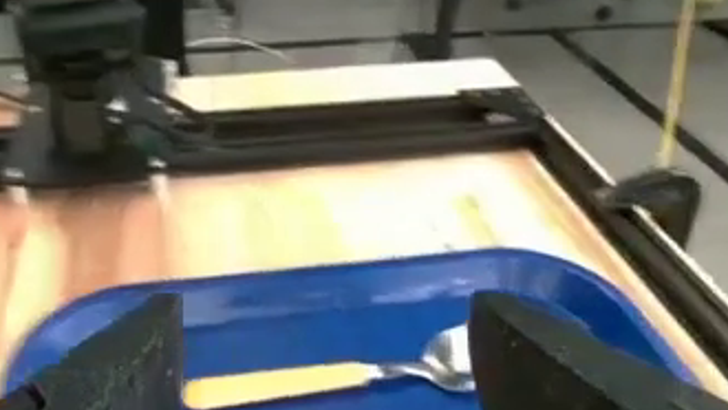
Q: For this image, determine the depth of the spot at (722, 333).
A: 42.9 cm
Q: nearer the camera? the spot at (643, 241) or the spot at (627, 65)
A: the spot at (643, 241)
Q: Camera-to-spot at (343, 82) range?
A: 69.5 cm
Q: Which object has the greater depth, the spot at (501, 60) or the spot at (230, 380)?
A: the spot at (501, 60)
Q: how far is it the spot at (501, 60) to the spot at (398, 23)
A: 44.4 cm
